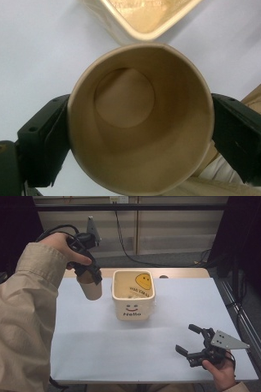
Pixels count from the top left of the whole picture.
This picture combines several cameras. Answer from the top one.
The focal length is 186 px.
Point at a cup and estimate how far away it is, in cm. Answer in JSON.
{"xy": [139, 119], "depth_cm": 15.8}
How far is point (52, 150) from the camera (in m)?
0.07
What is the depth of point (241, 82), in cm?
40.1
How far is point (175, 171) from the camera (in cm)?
8.2
